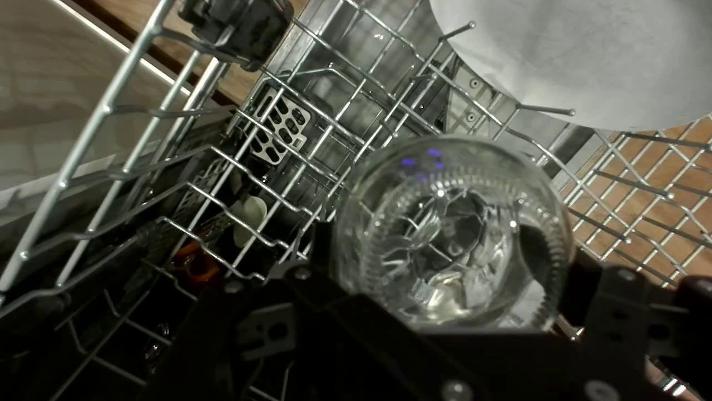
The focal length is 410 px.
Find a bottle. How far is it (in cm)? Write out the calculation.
Pixel: (450, 223)
Edges: (333, 228), (571, 236)
Size in the image = sqrt((571 - 333)^2 + (236 - 228)^2) = 238 px
Real size ≈ 7.8 cm
Distance from the camera = focal length * real size / size in the image = 410 * 7.8 / 238 = 13.4 cm
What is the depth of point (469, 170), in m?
0.14
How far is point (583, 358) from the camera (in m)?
0.08
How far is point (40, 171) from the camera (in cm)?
30.4
